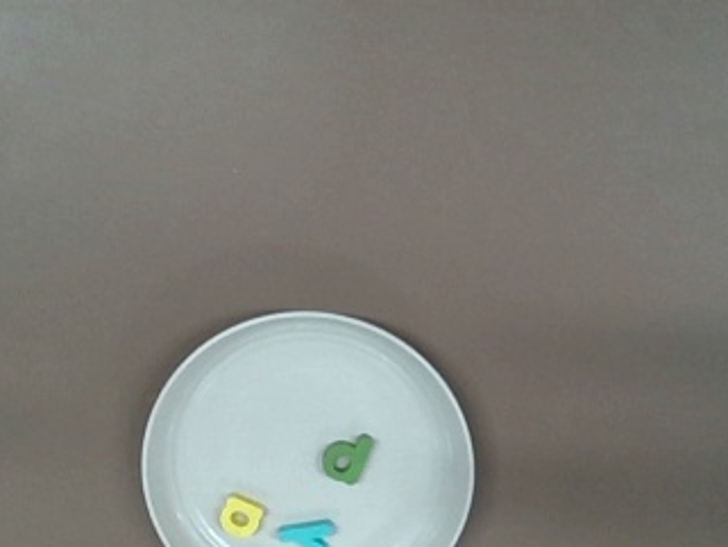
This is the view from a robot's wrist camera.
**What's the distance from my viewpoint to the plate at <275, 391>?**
52.8 centimeters

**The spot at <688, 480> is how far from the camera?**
53.3 centimeters

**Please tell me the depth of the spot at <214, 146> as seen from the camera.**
51.5 centimeters

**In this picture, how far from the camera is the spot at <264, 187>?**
51.7 centimeters

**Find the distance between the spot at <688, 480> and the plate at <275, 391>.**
25.9 centimeters

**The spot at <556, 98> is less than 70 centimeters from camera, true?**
yes

